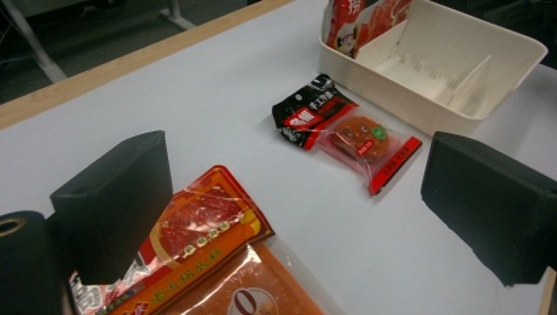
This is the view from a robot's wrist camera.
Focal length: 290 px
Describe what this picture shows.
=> A gripper's two dark jaws are held over a white table with red and orange food packets on it and a cream-coloured plastic bin at the back that holds another red packet.
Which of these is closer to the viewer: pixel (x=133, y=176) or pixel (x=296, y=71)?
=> Pixel (x=133, y=176).
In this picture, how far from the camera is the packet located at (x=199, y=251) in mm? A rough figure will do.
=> 233 millimetres.
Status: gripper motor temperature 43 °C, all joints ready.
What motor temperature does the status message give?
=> 43 °C
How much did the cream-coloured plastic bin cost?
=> I can't tell its price from the photo.
